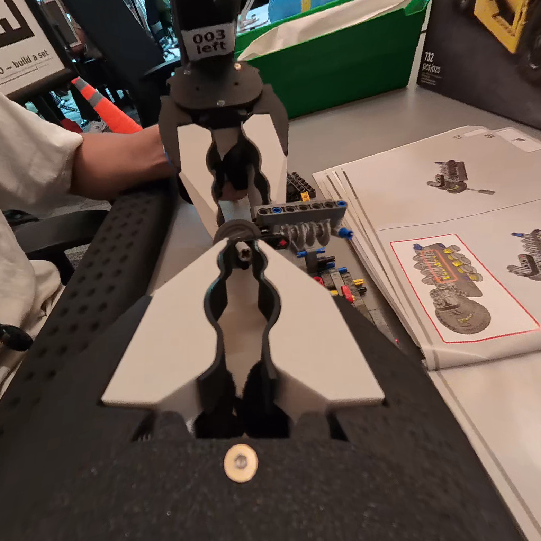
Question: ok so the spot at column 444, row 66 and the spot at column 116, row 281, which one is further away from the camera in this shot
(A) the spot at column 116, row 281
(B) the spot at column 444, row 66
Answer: B

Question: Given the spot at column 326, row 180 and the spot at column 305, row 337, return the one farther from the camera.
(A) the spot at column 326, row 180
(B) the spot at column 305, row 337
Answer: A

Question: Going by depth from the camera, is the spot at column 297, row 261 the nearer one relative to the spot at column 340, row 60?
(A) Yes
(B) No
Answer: A

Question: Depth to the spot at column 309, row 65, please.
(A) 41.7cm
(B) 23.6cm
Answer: A

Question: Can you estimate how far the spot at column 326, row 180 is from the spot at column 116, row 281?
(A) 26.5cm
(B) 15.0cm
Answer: A

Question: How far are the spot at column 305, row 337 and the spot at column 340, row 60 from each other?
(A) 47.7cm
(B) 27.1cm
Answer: A

